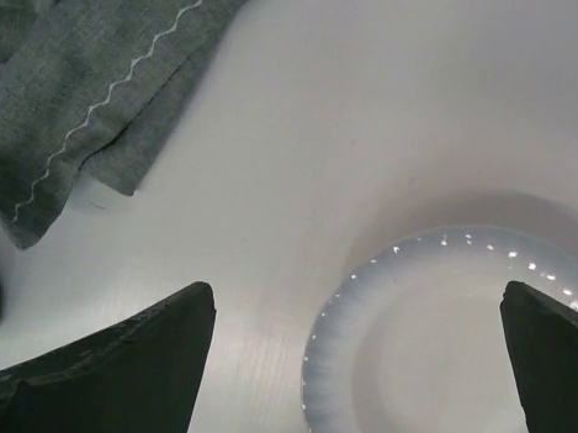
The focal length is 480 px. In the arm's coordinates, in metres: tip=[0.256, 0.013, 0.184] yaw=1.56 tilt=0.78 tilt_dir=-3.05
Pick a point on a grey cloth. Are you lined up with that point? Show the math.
Grey cloth: at (96, 32)
Where the gripper would land, going straight down: (383, 231)
Offset right in the image: about -0.195 m
Offset up in the image: about 0.133 m
Image right, in the arm's axes = (cos(yaw), sin(yaw)) = (cos(1.56), sin(1.56)) = (0.011, 1.000)
Image up, in the arm's axes = (-sin(yaw), cos(yaw)) = (-1.000, 0.011)
Move = offset right * image right + offset up * image up = -0.195 * (0.011, 1.000) + 0.133 * (-1.000, 0.011) = (-0.135, -0.194) m
New position = tip + move = (0.256, 0.013) + (-0.135, -0.194) = (0.121, -0.181) m
Length of the move = sqrt((-0.135)^2 + (-0.194)^2) = 0.236 m
Lined up (within 0.02 m)? 0.236 >= 0.02, so no
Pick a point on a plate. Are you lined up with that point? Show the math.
Plate: at (414, 416)
Where the gripper would land, going straight down: (383, 231)
Offset right in the image: about 0.023 m
Offset up in the image: about -0.125 m
Image right, in the arm's axes = (cos(yaw), sin(yaw)) = (cos(1.56), sin(1.56)) = (0.011, 1.000)
Image up, in the arm's axes = (-sin(yaw), cos(yaw)) = (-1.000, 0.011)
Move = offset right * image right + offset up * image up = 0.023 * (0.011, 1.000) + (-0.125) * (-1.000, 0.011) = (0.125, 0.022) m
New position = tip + move = (0.256, 0.013) + (0.125, 0.022) = (0.381, 0.035) m
Length of the move = sqrt(0.125^2 + 0.022^2) = 0.127 m
Lined up (within 0.02 m)? 0.127 >= 0.02, so no
